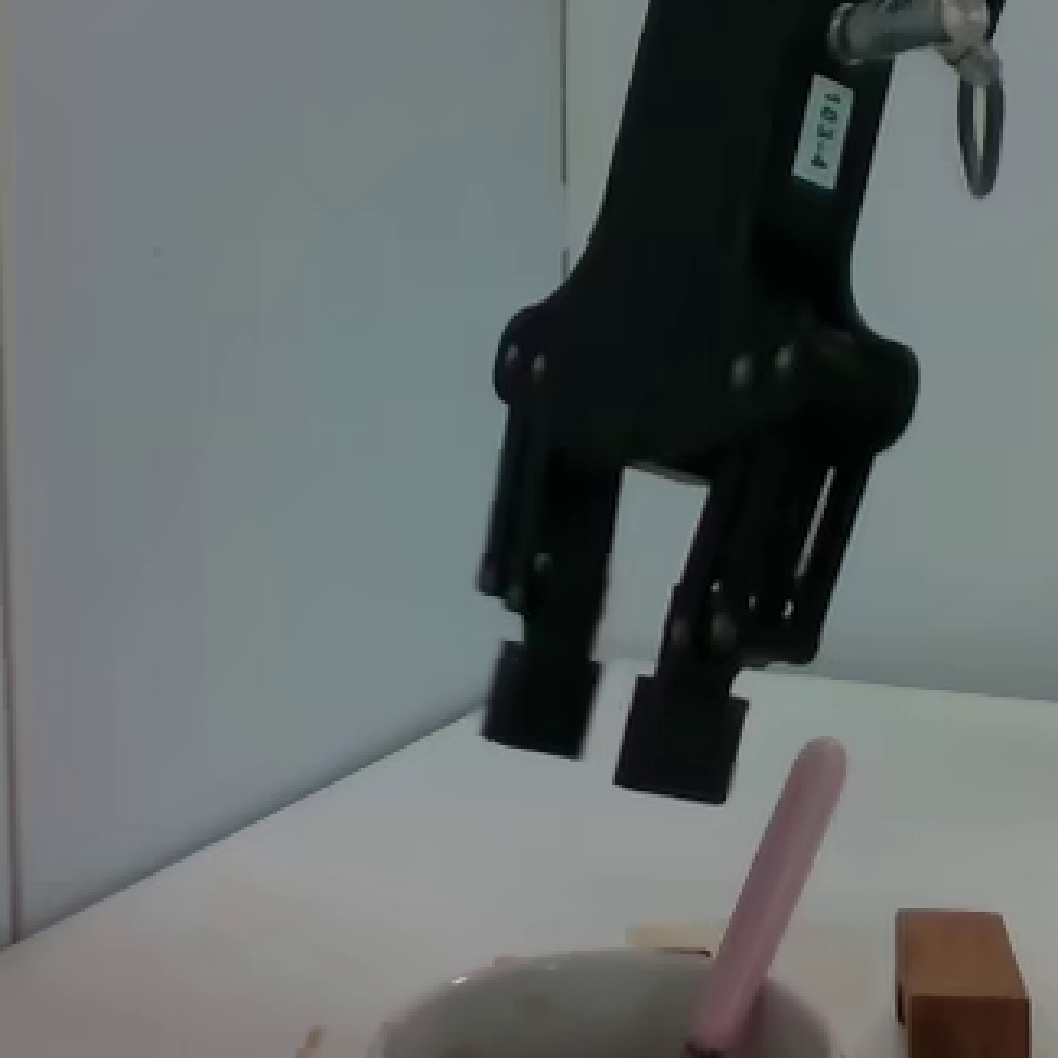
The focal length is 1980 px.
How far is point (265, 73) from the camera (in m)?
0.73
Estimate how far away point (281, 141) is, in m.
0.74
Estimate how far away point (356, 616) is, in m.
0.80
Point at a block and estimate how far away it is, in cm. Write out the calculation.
Location: (965, 1014)
Edge pixels: (900, 1012), (1030, 1012)
Size in pixels = 1030 - 900 = 130 px
True size ≈ 3.1 cm
Depth = focal length × true size / size in pixels = 1980 × 3.1 / 130 = 47.2 cm
